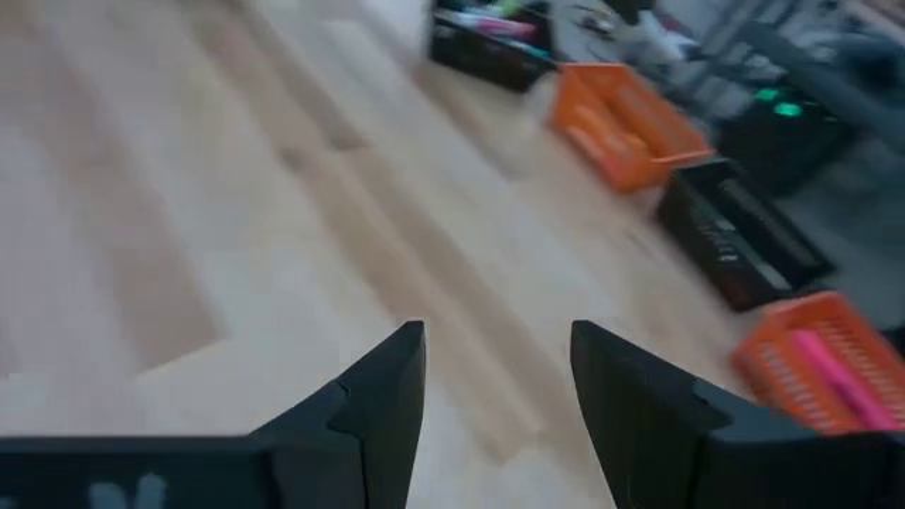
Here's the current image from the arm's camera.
(1) In the direction the gripper is pointing, how far off is the orange bin at (598,113) (inches)? Roughly is fine.
Solution: About 15 inches
(2) Gripper needs to face the orange bin at (598,113). What's the shift across and up/down (inches)? Roughly is fine.
Solution: Right: 5 inches, up: 1 inch
(3) How far do I shift left or right to line up with the black bin at (727,238) (inches)? Roughly is fine.
Solution: Right: 9 inches
